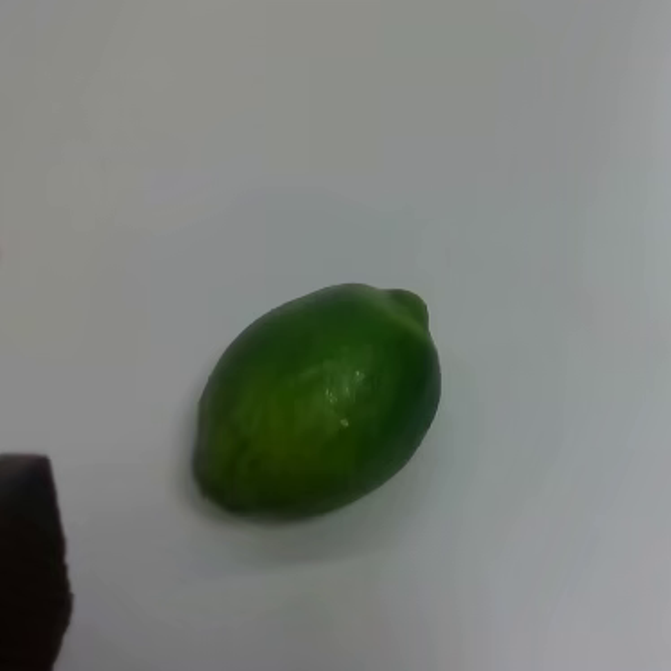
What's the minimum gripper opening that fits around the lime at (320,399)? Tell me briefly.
Width-wise, the lime at (320,399) comes in at 8 centimetres.
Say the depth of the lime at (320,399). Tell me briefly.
The lime at (320,399) is at a depth of 33 centimetres.
